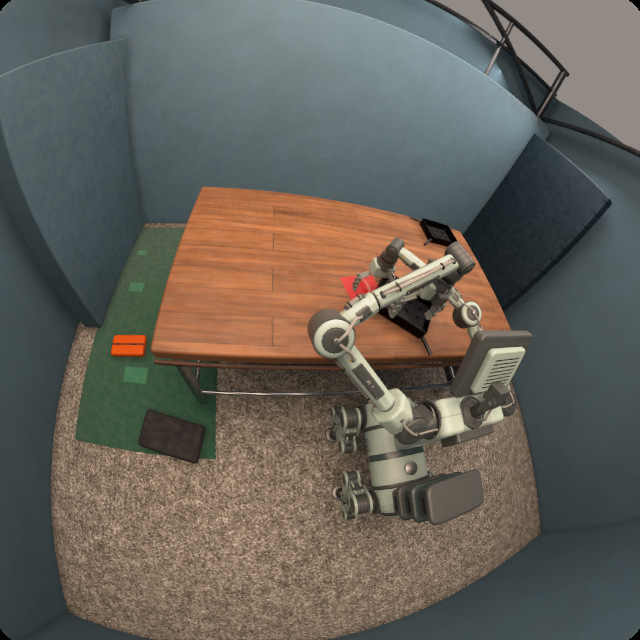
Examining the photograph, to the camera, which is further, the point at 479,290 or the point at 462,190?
the point at 462,190

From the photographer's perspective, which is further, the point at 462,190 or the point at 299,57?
the point at 462,190

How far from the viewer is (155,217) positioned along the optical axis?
1910 millimetres

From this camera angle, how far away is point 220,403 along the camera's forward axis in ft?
4.55

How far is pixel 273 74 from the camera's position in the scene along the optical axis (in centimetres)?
113.1

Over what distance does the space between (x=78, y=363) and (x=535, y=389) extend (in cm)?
348.7

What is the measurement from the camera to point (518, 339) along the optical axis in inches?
22.64

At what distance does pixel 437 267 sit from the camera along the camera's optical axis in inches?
20.31

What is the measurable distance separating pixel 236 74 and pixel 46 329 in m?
1.88

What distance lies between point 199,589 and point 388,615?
3.604 ft

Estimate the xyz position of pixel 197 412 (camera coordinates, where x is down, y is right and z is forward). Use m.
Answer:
(0.511, -0.676, 1.315)

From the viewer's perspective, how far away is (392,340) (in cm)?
98.6

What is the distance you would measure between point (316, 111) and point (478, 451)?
8.685 feet

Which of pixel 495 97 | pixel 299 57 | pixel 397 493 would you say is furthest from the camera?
pixel 495 97

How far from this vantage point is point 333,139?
1.58 metres

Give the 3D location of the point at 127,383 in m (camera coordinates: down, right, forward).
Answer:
(0.373, -1.131, 1.265)

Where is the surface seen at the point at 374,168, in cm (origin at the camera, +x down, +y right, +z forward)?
(-116.5, 41.9, 180.9)

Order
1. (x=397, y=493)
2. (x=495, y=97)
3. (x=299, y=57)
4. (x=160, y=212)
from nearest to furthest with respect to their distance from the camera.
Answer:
1. (x=397, y=493)
2. (x=299, y=57)
3. (x=495, y=97)
4. (x=160, y=212)

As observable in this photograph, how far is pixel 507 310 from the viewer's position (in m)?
2.15

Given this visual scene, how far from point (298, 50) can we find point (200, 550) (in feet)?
9.23

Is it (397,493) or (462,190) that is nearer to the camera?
(397,493)

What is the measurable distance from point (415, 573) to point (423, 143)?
2940 millimetres

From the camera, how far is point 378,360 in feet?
3.11
